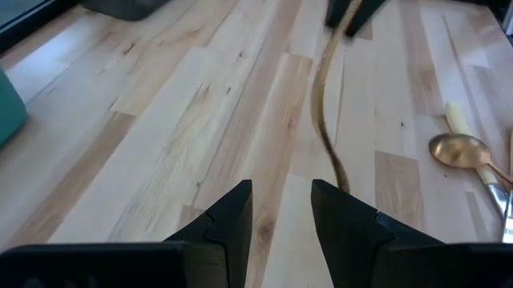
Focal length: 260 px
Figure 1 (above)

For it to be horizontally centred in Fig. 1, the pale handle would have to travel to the left.
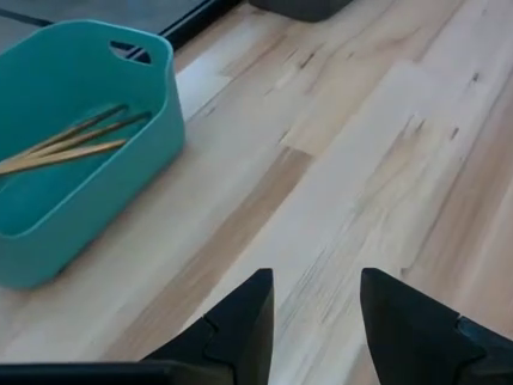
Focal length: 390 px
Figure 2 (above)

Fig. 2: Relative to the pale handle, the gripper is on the right.
